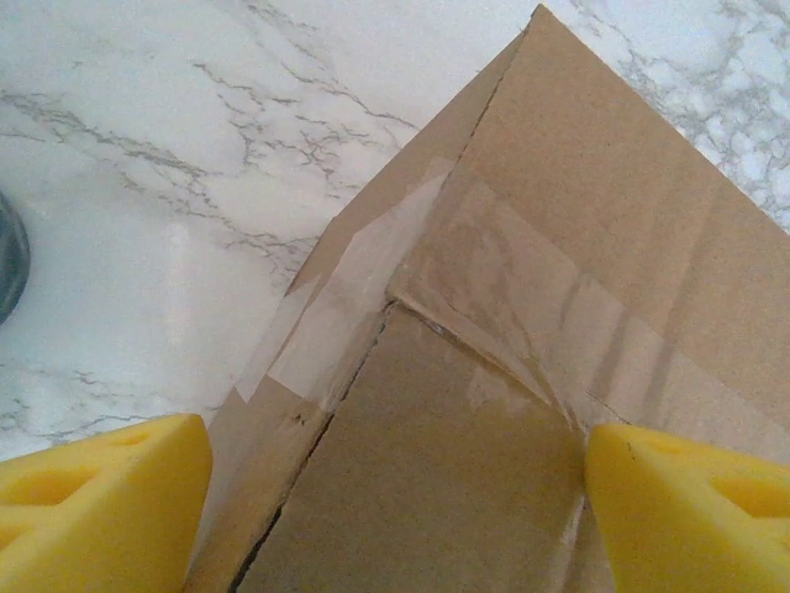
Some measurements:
[request] How much must you move, and which ways, to put your fingers on the cardboard box at (549, 272)?
[reply] 0.027 m right, 0.034 m up and 0.009 m forward to reach the cardboard box at (549, 272).
[request] For the dark blue mug at (20, 258), what's the left/right correction for the gripper?
[reply] Close to 0.143 m left.
